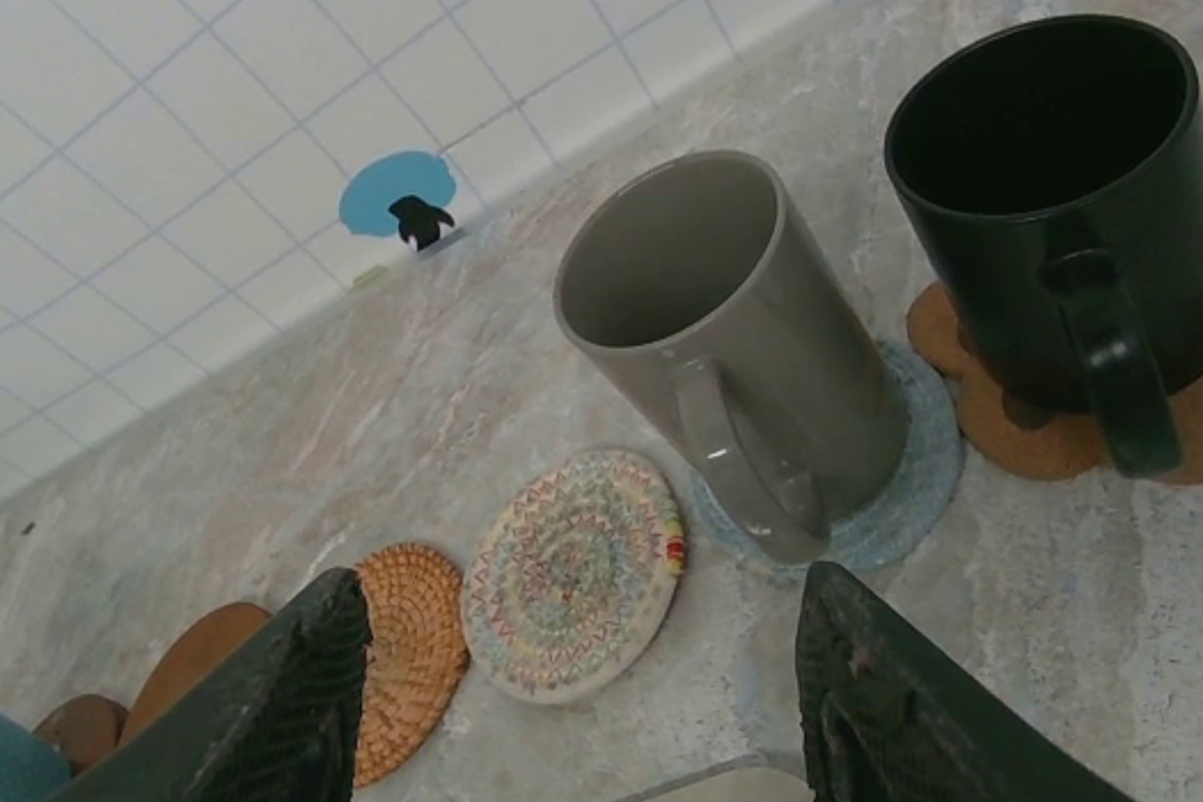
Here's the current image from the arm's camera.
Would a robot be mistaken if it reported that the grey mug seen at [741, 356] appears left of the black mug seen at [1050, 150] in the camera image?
no
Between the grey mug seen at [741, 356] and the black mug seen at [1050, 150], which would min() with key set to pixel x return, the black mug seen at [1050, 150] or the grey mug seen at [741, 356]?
the grey mug
